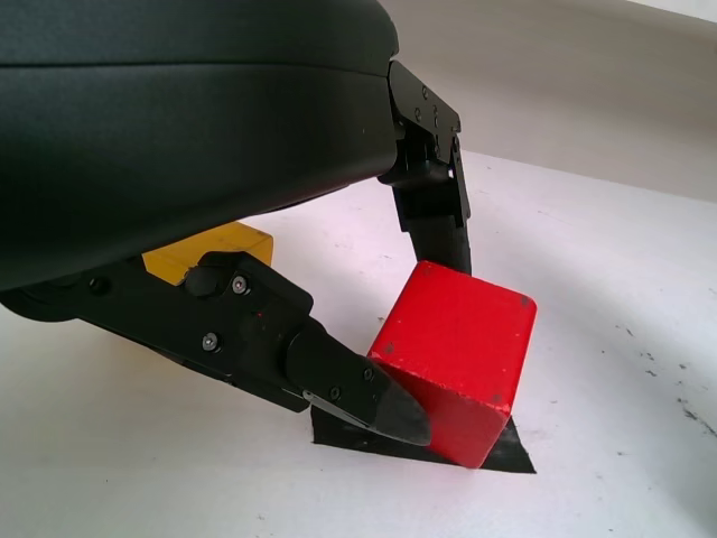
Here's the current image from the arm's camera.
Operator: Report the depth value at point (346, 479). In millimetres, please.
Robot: 155mm.
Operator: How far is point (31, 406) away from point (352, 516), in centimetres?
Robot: It comes to 11.4cm.
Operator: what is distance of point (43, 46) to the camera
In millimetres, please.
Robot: Its depth is about 45mm.
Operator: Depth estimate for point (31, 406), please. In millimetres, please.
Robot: Depth: 148mm.
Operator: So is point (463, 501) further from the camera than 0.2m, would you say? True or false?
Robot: false
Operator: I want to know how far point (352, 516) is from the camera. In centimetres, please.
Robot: 14.4cm or so.
